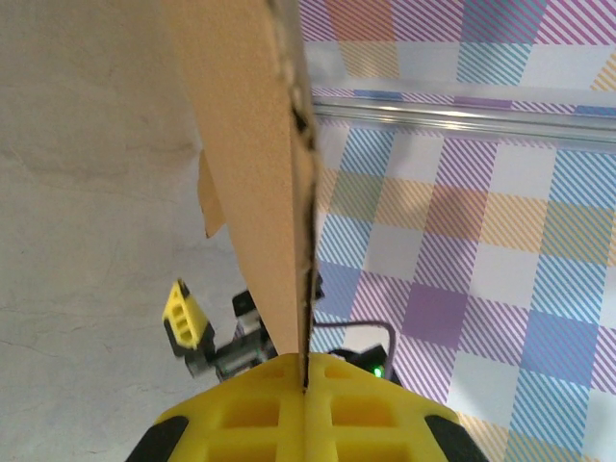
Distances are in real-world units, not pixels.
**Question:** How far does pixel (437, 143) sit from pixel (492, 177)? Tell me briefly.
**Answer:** Looks like 11.1 cm.

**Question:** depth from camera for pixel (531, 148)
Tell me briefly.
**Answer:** 62.4 cm from the camera.

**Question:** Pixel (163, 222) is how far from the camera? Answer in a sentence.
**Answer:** It's about 41.4 cm away.

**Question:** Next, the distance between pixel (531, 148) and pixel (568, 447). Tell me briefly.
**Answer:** 44.7 cm

